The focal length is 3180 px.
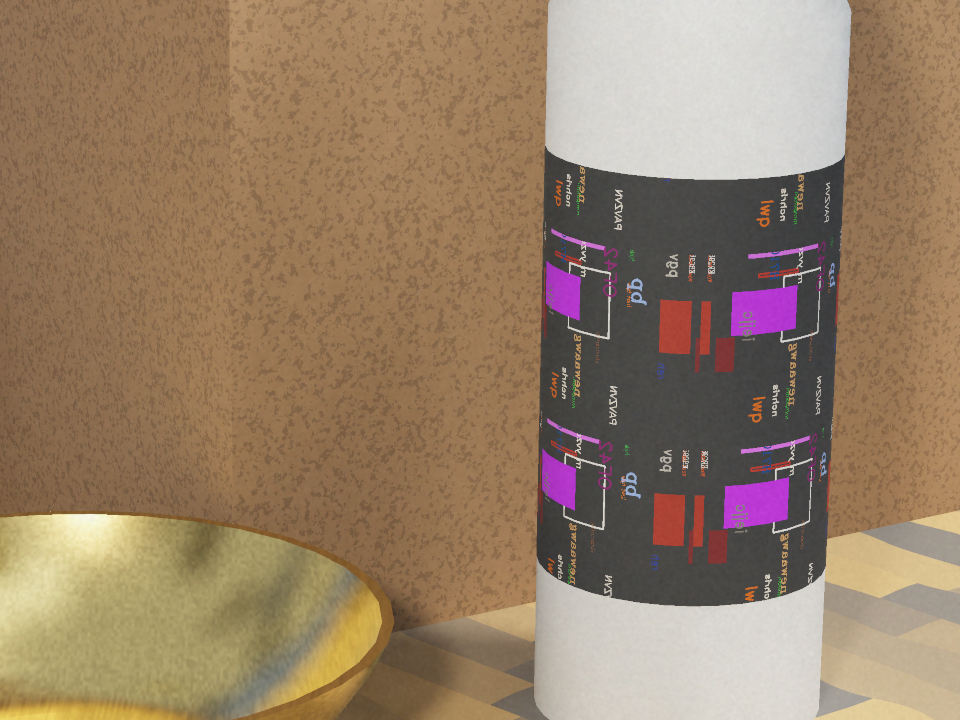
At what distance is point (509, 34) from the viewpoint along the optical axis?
86.7cm

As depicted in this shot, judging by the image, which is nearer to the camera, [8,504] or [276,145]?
[276,145]

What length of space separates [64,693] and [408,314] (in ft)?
0.457

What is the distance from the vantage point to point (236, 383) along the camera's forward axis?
84.5cm

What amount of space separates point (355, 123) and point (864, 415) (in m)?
0.213

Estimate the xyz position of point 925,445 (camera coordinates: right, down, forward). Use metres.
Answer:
(0.139, 0.027, 0.991)

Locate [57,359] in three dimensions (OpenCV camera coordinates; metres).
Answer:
(-0.124, 0.000, 0.934)

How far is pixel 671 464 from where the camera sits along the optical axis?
79.2 cm

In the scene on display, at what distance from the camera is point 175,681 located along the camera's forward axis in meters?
0.830

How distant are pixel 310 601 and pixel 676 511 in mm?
100

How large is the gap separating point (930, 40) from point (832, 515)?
0.485 feet

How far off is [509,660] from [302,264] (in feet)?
0.408

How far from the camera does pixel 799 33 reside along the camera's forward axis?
769 millimetres

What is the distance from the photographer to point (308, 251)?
2.782 feet

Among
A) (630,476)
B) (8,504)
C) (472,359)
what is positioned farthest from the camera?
(8,504)

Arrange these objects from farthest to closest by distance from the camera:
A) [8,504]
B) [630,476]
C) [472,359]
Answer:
[8,504] > [472,359] > [630,476]

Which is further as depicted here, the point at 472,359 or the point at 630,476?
the point at 472,359

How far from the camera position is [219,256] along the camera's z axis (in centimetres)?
84.0

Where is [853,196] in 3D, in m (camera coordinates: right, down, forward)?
(0.112, -0.049, 0.950)

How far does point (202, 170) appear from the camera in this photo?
84.2 cm

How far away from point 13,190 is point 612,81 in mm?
242

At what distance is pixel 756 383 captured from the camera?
2.587 ft
